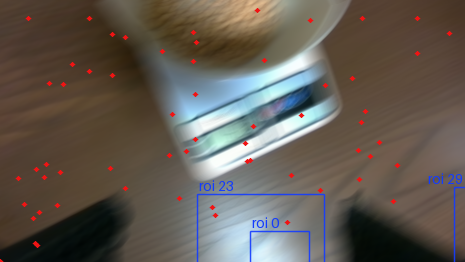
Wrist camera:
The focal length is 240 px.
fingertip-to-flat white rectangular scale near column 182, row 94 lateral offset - 48 mm left.
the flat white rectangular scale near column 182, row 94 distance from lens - 220 mm.
